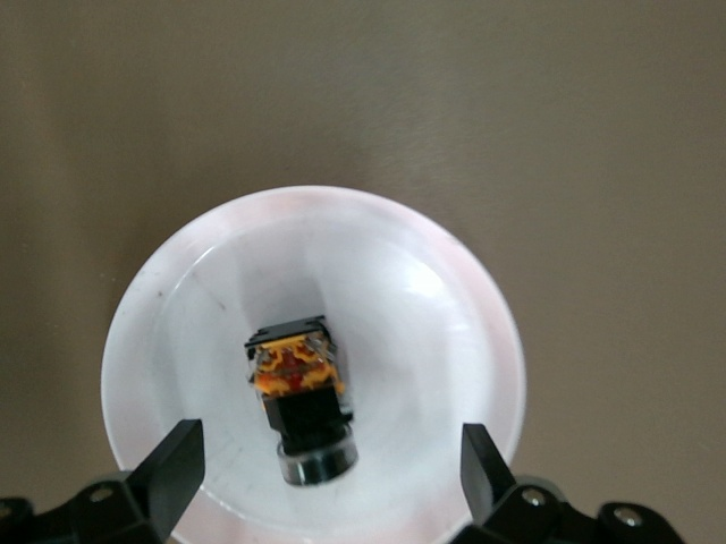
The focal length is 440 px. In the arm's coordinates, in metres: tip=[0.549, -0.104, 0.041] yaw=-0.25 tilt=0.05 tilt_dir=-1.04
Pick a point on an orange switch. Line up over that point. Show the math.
Orange switch: at (297, 392)
Where the gripper would land: (337, 409)
Offset right in the image ≈ -0.017 m
Offset up in the image ≈ 0.008 m
Image right, in the arm's axes = (cos(yaw), sin(yaw)) = (cos(-0.25), sin(-0.25)) = (0.969, -0.247)
Image up, in the arm's axes = (-sin(yaw), cos(yaw)) = (0.247, 0.969)
Move = offset right * image right + offset up * image up = -0.017 * (0.969, -0.247) + 0.008 * (0.247, 0.969) = (-0.014, 0.012) m
Target = tip + move = (0.549, -0.104) + (-0.014, 0.012) = (0.535, -0.092) m
Distance to move = sqrt((-0.014)^2 + 0.012^2) = 0.018 m
Lined up already (within 0.02 m)? 0.018 < 0.02, so yes
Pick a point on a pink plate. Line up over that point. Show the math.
Pink plate: at (454, 295)
Where the gripper would land: (337, 409)
Offset right in the image ≈ 0.053 m
Offset up in the image ≈ 0.043 m
Image right, in the arm's axes = (cos(yaw), sin(yaw)) = (cos(-0.25), sin(-0.25)) = (0.969, -0.247)
Image up, in the arm's axes = (-sin(yaw), cos(yaw)) = (0.247, 0.969)
Move = offset right * image right + offset up * image up = 0.053 * (0.969, -0.247) + 0.043 * (0.247, 0.969) = (0.062, 0.029) m
Target = tip + move = (0.549, -0.104) + (0.062, 0.029) = (0.611, -0.075) m
Distance to move = sqrt(0.062^2 + 0.029^2) = 0.068 m
Lined up already (within 0.02 m)? 0.068 >= 0.02, so no
